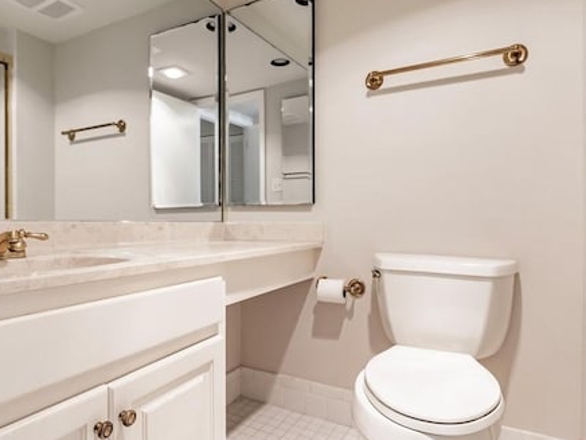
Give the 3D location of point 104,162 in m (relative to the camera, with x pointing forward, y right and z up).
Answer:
(1.40, -0.70, 0.21)

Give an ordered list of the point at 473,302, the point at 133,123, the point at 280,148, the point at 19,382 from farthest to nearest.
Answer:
the point at 280,148 > the point at 133,123 > the point at 473,302 > the point at 19,382

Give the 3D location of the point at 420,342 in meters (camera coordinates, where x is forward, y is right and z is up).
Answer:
(1.37, 0.43, -0.42)

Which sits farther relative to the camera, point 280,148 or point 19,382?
point 280,148

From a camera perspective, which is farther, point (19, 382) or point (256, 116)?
point (256, 116)

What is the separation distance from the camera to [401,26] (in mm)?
1621

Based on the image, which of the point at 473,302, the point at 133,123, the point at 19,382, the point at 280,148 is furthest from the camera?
the point at 280,148

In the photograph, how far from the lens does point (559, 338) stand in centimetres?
139

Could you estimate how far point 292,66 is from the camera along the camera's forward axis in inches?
71.6

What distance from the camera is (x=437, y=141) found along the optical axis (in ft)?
5.08

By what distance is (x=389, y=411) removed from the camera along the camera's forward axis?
0.95m

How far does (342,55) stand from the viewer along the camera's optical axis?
173 centimetres

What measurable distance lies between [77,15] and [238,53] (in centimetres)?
81

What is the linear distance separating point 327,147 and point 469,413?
1157 mm

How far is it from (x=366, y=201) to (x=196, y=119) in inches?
36.5

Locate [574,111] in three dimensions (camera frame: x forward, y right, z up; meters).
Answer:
(1.37, 0.92, 0.36)

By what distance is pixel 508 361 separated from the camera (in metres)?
1.45

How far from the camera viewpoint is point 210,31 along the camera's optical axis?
1.95 metres

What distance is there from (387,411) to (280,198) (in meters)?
1.09

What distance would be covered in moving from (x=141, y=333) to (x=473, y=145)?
1.31 m

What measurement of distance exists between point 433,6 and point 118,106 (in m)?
1.29

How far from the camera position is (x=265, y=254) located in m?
1.32

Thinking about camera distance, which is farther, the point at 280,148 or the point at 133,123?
the point at 280,148
